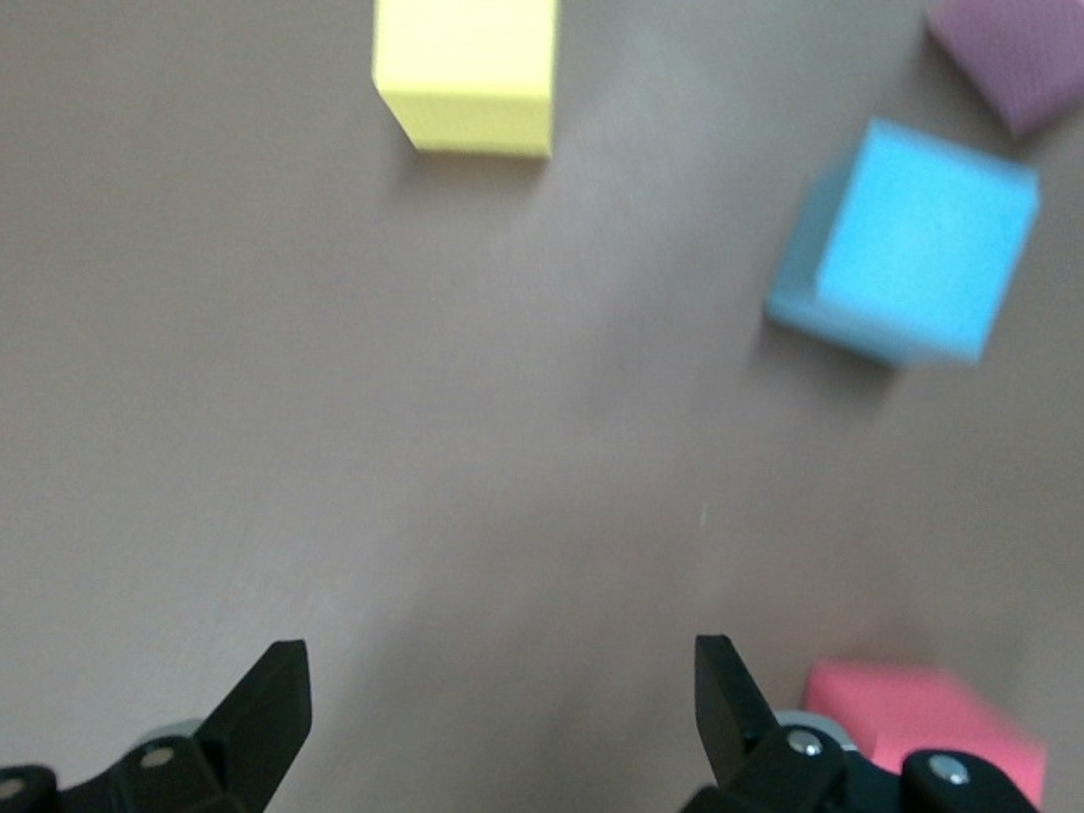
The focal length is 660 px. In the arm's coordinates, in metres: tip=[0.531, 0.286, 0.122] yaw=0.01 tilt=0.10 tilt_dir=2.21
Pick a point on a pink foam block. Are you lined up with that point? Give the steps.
Pink foam block: pixel (898, 710)
Where the gripper would land: (535, 533)
Offset right in the image ≈ 0.149 m
Offset up in the image ≈ -0.070 m
Image right, in the arm's axes = (cos(yaw), sin(yaw)) = (cos(0.01), sin(0.01)) = (1.000, 0.010)
Image up, in the arm's axes = (-sin(yaw), cos(yaw)) = (-0.010, 1.000)
Move = offset right · image right + offset up · image up = 0.149 · (1.000, 0.010) + (-0.070) · (-0.010, 1.000) = (0.150, -0.069) m
Goal = tip + move = (0.531, 0.286) + (0.150, -0.069) = (0.681, 0.217) m
Distance to move = √(0.150² + (-0.069)²) = 0.165 m
Lined up (within 0.02 m)? 0.165 ≥ 0.02, so no
